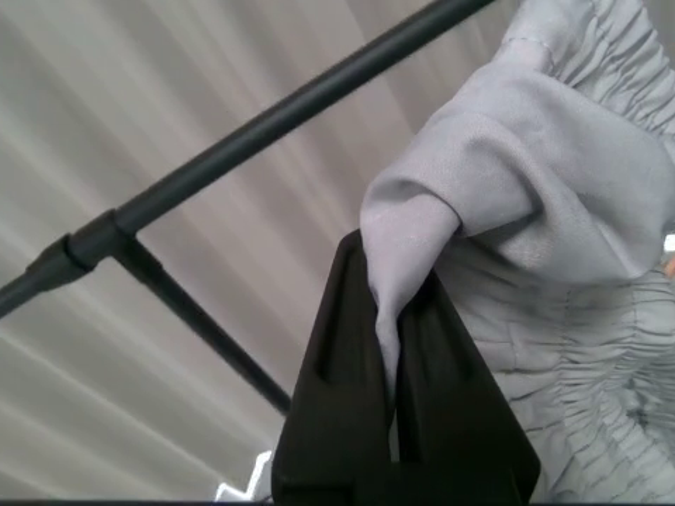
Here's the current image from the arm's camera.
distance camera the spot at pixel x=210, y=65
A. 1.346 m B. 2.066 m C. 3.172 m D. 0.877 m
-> D
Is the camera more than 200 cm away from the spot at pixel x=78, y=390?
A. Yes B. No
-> B
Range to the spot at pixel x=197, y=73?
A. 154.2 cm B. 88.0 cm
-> B
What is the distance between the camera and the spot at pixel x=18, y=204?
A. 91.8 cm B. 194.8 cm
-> A
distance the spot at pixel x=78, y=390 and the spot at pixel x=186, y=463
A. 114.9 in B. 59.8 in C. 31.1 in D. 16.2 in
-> D
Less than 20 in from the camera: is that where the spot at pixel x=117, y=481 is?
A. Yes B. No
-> B
